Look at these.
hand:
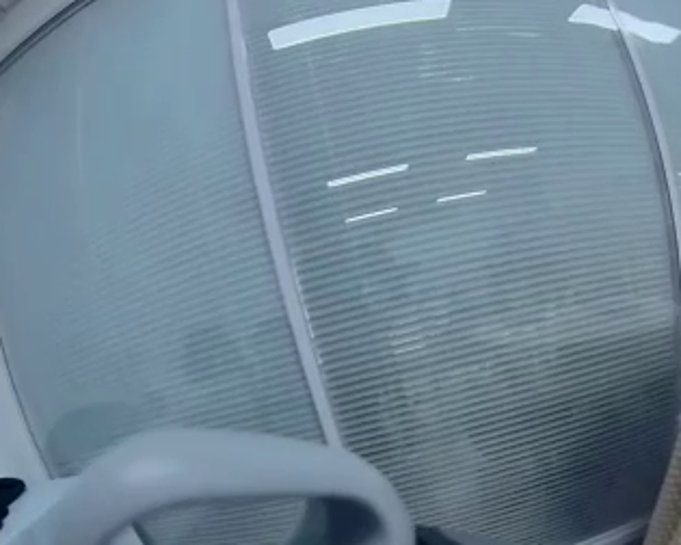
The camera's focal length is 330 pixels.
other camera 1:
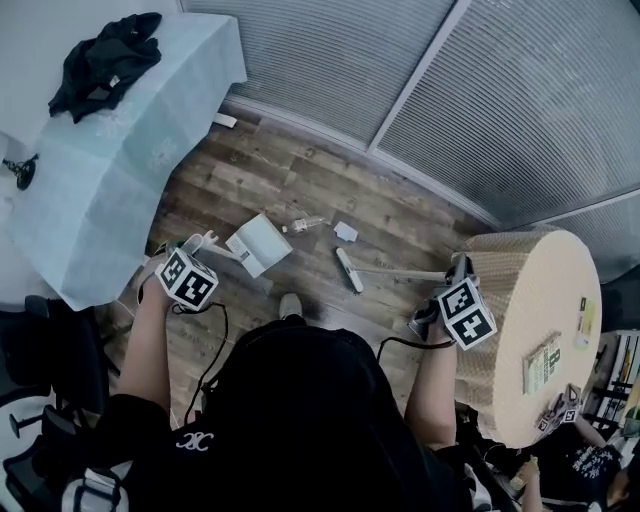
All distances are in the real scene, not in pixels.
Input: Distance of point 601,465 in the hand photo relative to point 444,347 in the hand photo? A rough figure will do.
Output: 645 millimeters.
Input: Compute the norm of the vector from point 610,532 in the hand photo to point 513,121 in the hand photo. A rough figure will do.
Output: 1327 millimeters.
